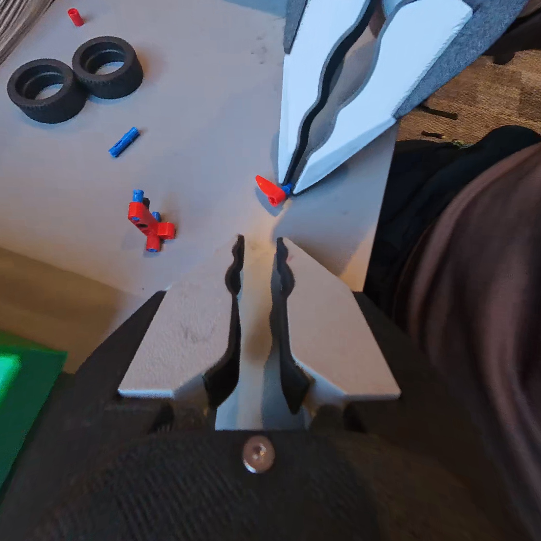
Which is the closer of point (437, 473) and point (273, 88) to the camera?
point (437, 473)

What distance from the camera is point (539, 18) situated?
17.4 cm

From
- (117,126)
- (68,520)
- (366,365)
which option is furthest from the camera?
(117,126)

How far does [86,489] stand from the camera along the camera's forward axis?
4.5cm

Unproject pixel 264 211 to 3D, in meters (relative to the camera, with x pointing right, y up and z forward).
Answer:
(-0.005, 0.037, 0.168)

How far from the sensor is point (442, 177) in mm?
261

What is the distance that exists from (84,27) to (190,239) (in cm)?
20.0

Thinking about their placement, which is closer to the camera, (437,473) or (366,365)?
(437,473)

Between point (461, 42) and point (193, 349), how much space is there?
5.85 inches

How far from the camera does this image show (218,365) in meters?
0.070

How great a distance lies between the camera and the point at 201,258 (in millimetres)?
158

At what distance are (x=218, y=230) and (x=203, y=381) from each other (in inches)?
4.35

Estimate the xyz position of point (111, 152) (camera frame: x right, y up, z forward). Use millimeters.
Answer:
(-103, 76, 169)

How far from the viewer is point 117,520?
42mm

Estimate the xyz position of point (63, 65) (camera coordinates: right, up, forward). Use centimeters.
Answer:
(-13.9, 13.7, 17.3)

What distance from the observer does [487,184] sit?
0.723ft

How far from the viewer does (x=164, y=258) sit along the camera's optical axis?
0.515ft

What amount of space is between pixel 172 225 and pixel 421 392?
141mm

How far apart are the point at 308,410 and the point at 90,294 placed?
0.449 ft

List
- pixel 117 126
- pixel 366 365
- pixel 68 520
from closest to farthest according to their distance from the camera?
pixel 68 520, pixel 366 365, pixel 117 126

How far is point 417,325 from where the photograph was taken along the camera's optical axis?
8.79 inches

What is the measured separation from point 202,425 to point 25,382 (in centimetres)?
8.7
